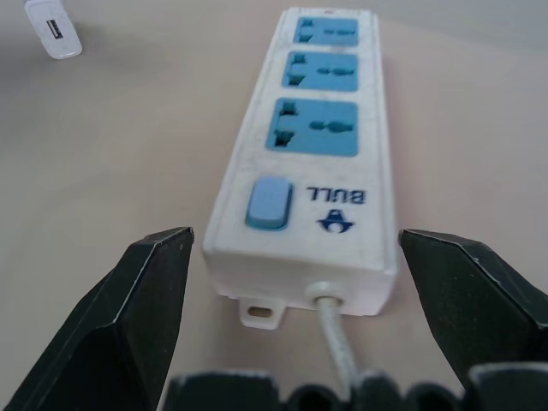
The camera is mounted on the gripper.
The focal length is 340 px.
Camera-to-strip at (307, 163) range in inches?
Answer: 5.2 in
Is the separation between the charger at (54, 29) and the camera under 4 in?
Answer: no
Does the camera see the spot at pixel (148, 288) at a greater distance than the spot at pixel (360, 174)?
Answer: no
